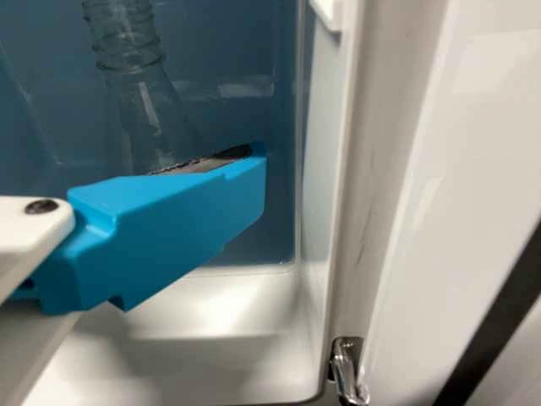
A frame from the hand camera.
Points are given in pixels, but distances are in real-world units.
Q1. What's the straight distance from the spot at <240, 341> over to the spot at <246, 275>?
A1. roughly 4.2 centimeters

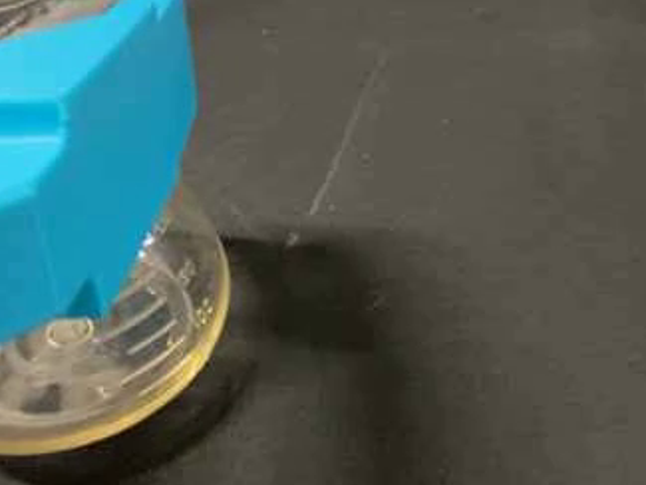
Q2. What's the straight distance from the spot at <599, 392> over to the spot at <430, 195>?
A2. roughly 8.1 centimeters

